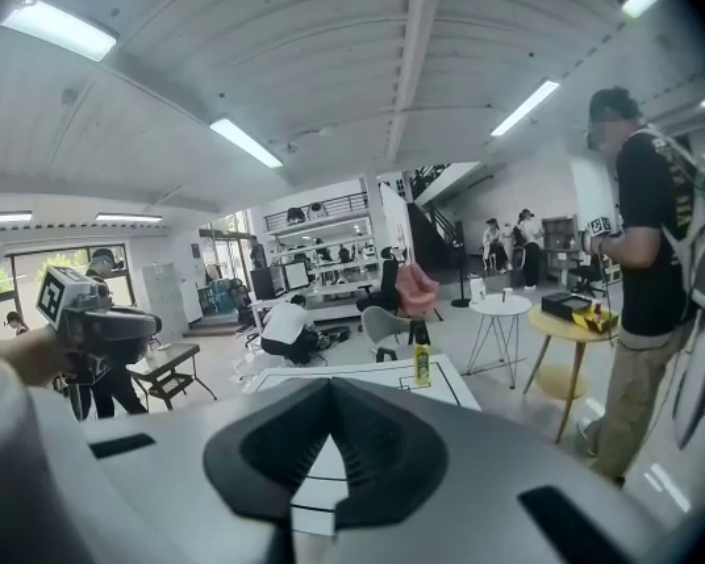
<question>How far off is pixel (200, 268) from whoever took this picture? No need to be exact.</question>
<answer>Somewhere near 500 cm.</answer>
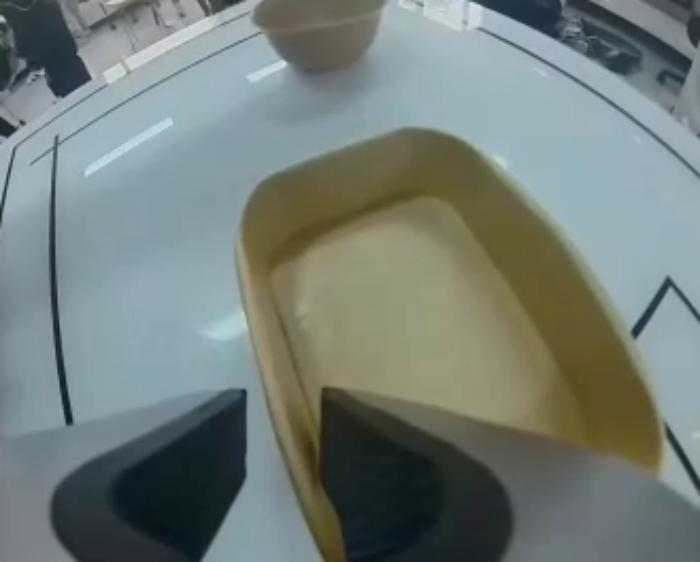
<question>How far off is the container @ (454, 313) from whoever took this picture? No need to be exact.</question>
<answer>Somewhere near 15 cm.</answer>
